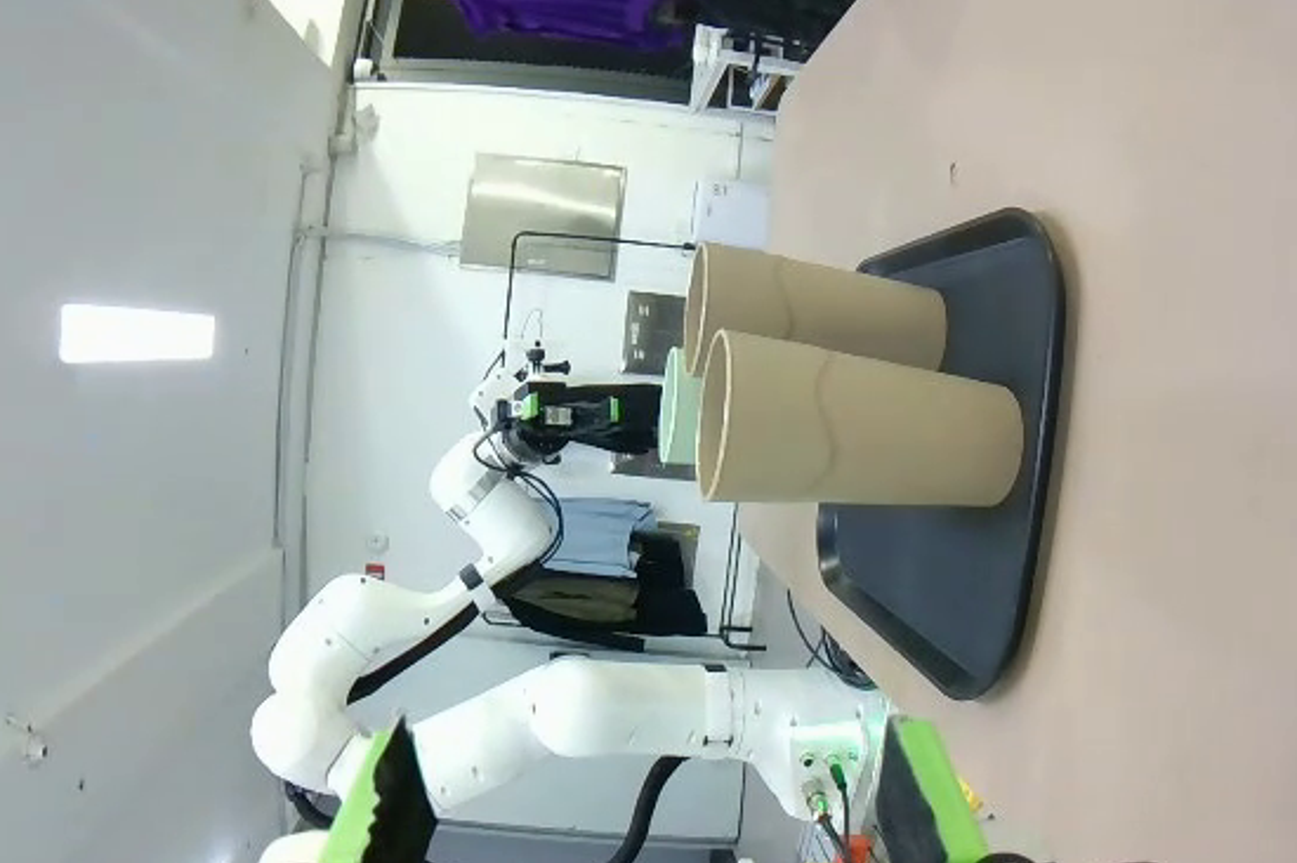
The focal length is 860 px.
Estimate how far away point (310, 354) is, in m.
4.211
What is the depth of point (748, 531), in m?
1.059
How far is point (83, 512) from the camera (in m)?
2.382
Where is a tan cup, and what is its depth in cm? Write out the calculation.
Location: (800, 423)
Endpoints: (854, 502), (869, 359)
Apparent size = √((869 - 854)² + (502 - 359)²) = 144 px
Actual size ≈ 7.1 cm
Depth = focal length × actual size / apparent size = 860 × 7.1 / 144 = 42.4 cm
